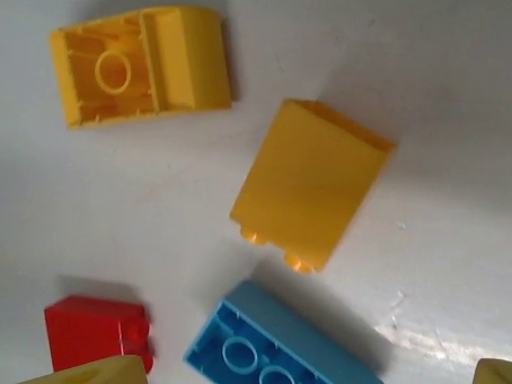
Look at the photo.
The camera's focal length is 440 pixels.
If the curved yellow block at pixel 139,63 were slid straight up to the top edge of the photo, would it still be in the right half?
no
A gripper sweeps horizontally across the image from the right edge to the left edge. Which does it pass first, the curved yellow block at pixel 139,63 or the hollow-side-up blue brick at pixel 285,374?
the hollow-side-up blue brick
